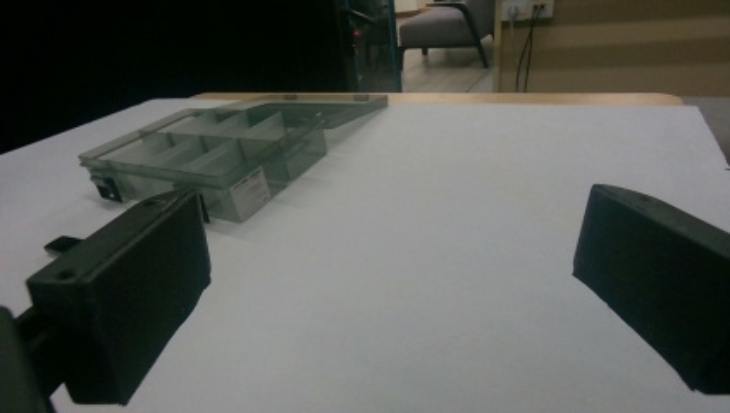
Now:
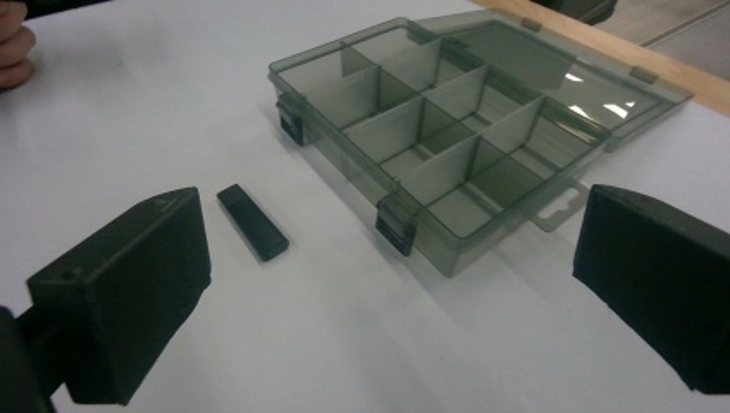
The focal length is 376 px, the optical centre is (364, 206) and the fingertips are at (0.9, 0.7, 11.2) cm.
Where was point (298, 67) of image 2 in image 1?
[107, 154]
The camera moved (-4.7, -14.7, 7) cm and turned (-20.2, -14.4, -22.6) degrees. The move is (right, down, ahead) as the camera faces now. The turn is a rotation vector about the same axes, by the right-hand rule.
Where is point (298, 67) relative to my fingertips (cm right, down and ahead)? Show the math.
In image 1: (107, 154)
Lens distortion: small
Corrected for the turn = (107, 154) rotated by (20.2, 14.4, 22.6) degrees = (263, -60)
Shift in y = -60 − 67 = -127 px
Pixels from centre = -60 − 206 = -266 px
Depth = (focal length × move down − pixels from centre × move ahead) / shift = (376 × (-14.7) − (-266) × 7) / (-127) = (-5527.2 − (-1862)) / (-127) = -3665.2 / (-127) = 28.9 cm
Right of the camera = (x − centre x) × depth / focal length = (298 − 364) × 28.9 / 376 = -5.1 cm
Down from the camera = (y − centre y) × depth / focal length = (67 − 206) × 28.9 / 376 = -10.7 cm
From the fingertips = (right, down, depth) − fingertips = (-5.1, -10.7, 28.9) − (0.9, 0.7, 11.2) = (-6.0, -11.4, 17.7) cm
Would closing now pinch that exact spot? no
